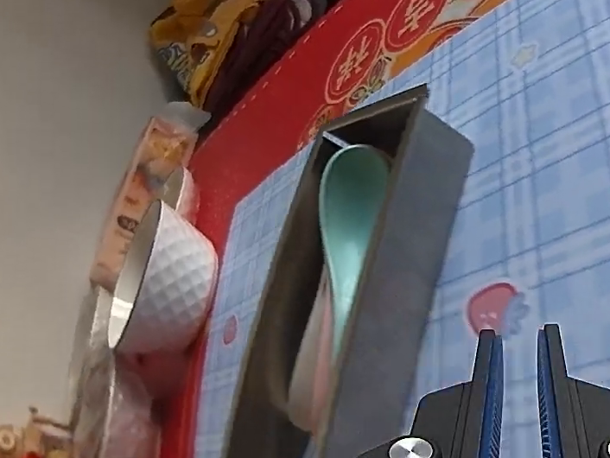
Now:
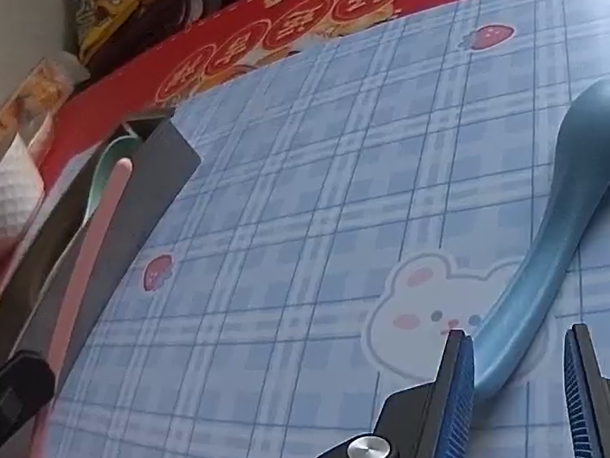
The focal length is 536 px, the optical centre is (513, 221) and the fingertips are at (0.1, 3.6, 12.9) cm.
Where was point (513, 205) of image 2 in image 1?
out of view
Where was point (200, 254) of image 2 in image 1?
[571, 267]
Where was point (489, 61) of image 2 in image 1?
out of view
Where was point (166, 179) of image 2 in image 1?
[439, 182]
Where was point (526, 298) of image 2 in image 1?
out of view
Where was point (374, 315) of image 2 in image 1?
out of view
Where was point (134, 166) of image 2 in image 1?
[397, 177]
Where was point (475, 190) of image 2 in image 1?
out of view
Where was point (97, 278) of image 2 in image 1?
[390, 342]
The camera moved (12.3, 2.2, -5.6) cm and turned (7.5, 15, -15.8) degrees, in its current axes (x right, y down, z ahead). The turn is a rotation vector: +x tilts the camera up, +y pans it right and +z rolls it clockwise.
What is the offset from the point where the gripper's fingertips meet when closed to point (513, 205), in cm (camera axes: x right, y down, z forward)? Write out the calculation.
Same point in image 1: out of view, so can't triangulate
Estimated depth ~ 19.6 cm
Right of the camera = (x - centre x) * depth / focal length = (513 - 513) * 19.6 / 536 = 0.0 cm
Down from the camera = (y - centre y) * depth / focal length = (205 - 221) * 19.6 / 536 = -0.6 cm
Offset = (right, down, depth) - fingertips = (0.0, -0.6, 19.6) - (0.1, 3.6, 12.9) = (-0.1, -4.2, 6.7) cm
Between the fingers? no
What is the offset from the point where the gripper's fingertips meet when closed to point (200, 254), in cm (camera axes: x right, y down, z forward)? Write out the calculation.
Same point in image 1: (571, 267)
Lens distortion: too large to triangulate
Estimated depth ~ 23.9 cm
Right of the camera ~ -15.9 cm
Down from the camera ~ 1.7 cm
Offset = (right, down, depth) - fingertips = (-15.9, 1.7, 23.9) - (0.1, 3.6, 12.9) = (-16.0, -1.9, 11.0) cm
Between the fingers? no
